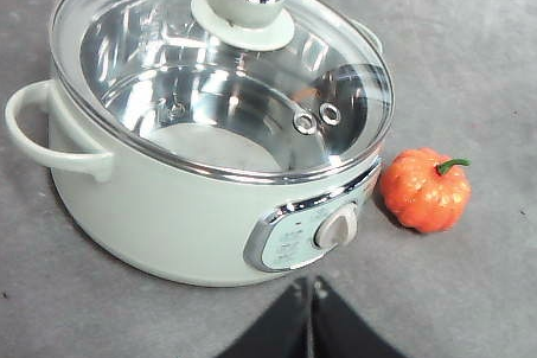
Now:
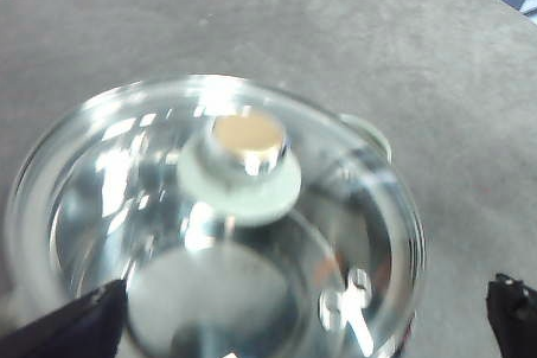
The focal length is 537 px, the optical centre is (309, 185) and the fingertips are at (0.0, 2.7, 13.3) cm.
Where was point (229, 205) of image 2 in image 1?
[231, 36]
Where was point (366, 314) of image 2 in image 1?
[337, 151]
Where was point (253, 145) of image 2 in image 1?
out of view
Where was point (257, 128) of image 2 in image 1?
out of view
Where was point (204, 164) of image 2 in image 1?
[214, 3]
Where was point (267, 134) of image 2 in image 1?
out of view
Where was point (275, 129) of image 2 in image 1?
out of view
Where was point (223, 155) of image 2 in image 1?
out of view
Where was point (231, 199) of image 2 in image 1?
[233, 31]
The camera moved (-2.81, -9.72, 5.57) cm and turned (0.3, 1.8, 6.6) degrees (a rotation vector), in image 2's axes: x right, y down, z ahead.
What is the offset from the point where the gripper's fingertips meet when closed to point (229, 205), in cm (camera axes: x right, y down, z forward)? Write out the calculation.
In image 1: (231, 36)
Lens distortion: small
With the camera's turn undone = (231, 36) rotated by (-0.3, -1.8, -6.6) degrees = (197, 49)
Parallax in y = 49 - 205 = -156 px
Pixels from centre = 49 - 185 = -136 px
Depth = (focal length * move down - pixels from centre * move ahead) / parallax = (537 * (-9.72) - (-136) * 5.57) / (-156) = (-5219.64 - (-757.52)) / (-156) = -4462.12 / (-156) = 28.6 cm
Right of the camera = (x - centre x) * depth / focal length = (229 - 309) * 28.6 / 537 = -4.3 cm
Down from the camera = (y - centre y) * depth / focal length = (205 - 185) * 28.6 / 537 = 1.1 cm
Offset = (right, down, depth) - fingertips = (-4.3, 1.1, 28.6) - (0.0, 2.7, 13.3) = (-4.3, -1.6, 15.3) cm
Would closing now pinch that exact spot? no
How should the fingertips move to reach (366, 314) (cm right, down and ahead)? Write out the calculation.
In image 1: (337, 151)
Lens distortion: small
With the camera's turn undone = (337, 151) rotated by (-0.3, -1.8, -6.6) degrees = (316, 152)
Parallax in y = 152 - 314 = -162 px
Pixels from centre = 152 - 185 = -33 px
Depth = (focal length * move down - pixels from centre * move ahead) / parallax = (537 * (-9.72) - (-33) * 5.57) / (-162) = (-5219.64 - (-183.81)) / (-162) = -5035.83 / (-162) = 31.1 cm
Right of the camera = (x - centre x) * depth / focal length = (366 - 309) * 31.1 / 537 = 3.3 cm
Down from the camera = (y - centre y) * depth / focal length = (314 - 185) * 31.1 / 537 = 7.5 cm
Offset = (right, down, depth) - fingertips = (3.3, 7.5, 31.1) - (0.0, 2.7, 13.3) = (3.3, 4.8, 17.8) cm
Would closing now pinch that exact spot? no
